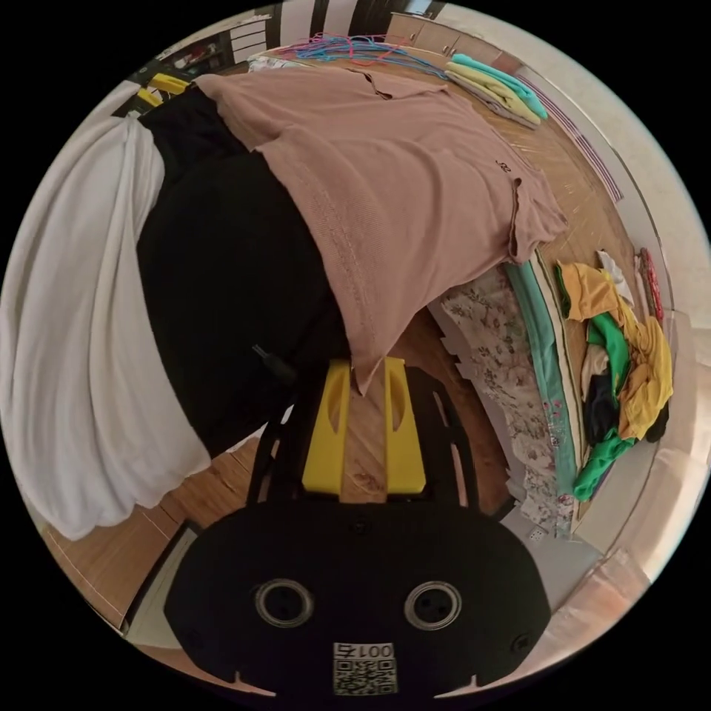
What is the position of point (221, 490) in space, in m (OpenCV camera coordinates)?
(-0.582, 0.547, 0.671)

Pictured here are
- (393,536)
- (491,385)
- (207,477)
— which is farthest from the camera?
(207,477)

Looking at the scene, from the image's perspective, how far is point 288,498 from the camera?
54 mm

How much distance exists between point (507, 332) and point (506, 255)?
174 millimetres

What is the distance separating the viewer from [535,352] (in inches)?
11.24

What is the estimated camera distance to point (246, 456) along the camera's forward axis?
27.10 inches

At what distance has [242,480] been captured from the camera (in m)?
0.688

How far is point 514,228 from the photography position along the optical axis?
19.9cm

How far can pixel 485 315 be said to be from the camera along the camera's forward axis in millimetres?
374

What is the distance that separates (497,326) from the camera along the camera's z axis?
13.98 inches

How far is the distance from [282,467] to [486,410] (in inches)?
36.74

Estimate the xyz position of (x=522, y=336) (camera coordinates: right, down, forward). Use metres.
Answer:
(0.296, -0.046, 0.305)

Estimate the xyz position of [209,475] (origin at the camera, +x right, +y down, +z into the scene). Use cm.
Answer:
(-61.8, 47.0, 65.9)

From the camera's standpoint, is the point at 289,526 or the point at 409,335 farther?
the point at 409,335

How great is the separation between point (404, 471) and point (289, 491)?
3.8 centimetres

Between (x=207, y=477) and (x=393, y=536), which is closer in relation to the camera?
(x=393, y=536)

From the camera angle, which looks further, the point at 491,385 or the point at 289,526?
the point at 491,385

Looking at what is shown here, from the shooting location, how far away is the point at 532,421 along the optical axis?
1.301 ft

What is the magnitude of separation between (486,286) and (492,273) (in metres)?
0.032

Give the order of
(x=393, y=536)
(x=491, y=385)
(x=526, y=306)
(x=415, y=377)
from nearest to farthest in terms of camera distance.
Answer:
(x=393, y=536)
(x=415, y=377)
(x=526, y=306)
(x=491, y=385)

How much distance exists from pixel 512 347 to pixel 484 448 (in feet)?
2.394

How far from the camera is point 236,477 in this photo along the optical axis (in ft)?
2.237

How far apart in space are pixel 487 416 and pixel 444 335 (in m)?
0.444
